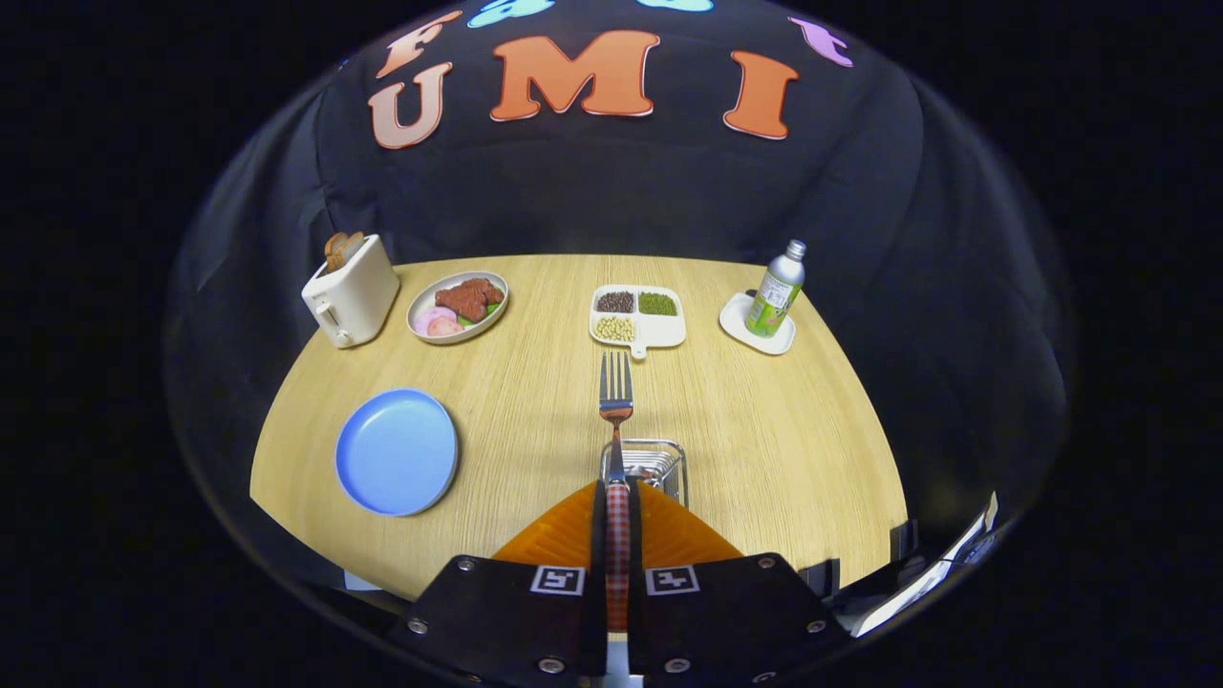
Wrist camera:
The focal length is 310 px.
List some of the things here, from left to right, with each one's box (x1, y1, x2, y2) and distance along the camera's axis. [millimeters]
- blue plate: [336, 389, 457, 517], 318 mm
- brown meat: [435, 285, 487, 323], 515 mm
- white divided tray: [589, 285, 686, 359], 490 mm
- small white plate: [719, 293, 796, 355], 524 mm
- green bottle: [745, 240, 806, 337], 398 mm

